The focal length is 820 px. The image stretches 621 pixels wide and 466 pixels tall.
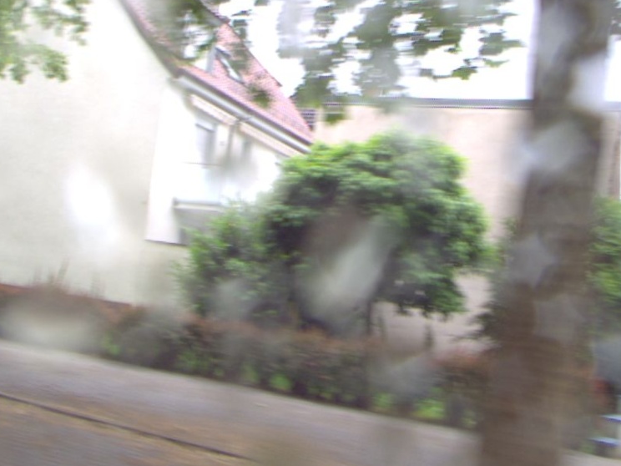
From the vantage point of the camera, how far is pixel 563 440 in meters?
3.80

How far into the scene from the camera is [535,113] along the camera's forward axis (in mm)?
3881

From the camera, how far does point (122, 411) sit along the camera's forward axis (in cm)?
872

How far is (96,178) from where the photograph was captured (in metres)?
23.1

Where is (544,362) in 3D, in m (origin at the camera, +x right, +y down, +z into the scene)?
(1.10, 0.59, 3.82)

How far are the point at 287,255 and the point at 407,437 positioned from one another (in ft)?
23.0

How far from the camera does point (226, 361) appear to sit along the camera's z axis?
12.9 m

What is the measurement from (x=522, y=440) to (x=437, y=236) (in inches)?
413

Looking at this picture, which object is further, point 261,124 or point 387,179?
point 261,124

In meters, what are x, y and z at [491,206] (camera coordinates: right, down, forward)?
(4.00, -0.55, 18.25)

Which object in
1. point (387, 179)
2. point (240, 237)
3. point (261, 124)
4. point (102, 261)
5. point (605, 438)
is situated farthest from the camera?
point (261, 124)

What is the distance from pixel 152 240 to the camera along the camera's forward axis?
872 inches

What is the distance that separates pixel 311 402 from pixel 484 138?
29.8 feet

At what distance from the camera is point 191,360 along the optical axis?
13.0 meters

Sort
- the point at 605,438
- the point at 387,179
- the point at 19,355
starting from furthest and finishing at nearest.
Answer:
the point at 387,179 → the point at 19,355 → the point at 605,438

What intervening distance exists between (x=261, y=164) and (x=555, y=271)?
23819 millimetres

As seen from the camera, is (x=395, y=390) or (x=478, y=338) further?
(x=478, y=338)

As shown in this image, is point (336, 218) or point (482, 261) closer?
point (336, 218)

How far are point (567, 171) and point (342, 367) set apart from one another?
8.16m

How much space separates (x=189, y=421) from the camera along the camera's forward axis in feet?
28.4

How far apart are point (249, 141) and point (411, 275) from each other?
14186 mm

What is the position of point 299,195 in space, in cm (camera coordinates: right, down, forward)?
(-19, -62, 1436)

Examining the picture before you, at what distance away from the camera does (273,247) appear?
14712 millimetres
